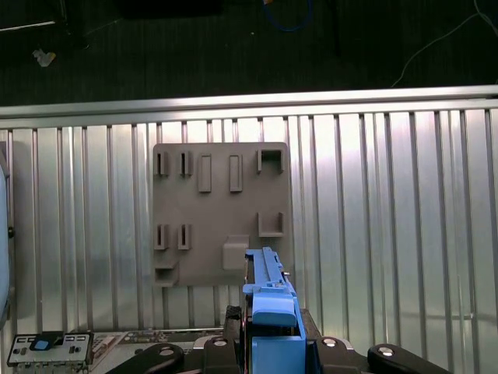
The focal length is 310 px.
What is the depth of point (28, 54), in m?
1.308
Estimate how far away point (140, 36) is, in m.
1.309
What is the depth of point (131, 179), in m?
0.480
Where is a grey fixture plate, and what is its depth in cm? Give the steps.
Location: (222, 195)
Edge pixels: (220, 143), (224, 284)
Size in the image = sqrt((224 - 220)^2 + (284 - 143)^2) = 141 px
Actual size ≈ 21.3 cm
Distance = focal length * actual size / size in the image = 310 * 21.3 / 141 = 46.8 cm
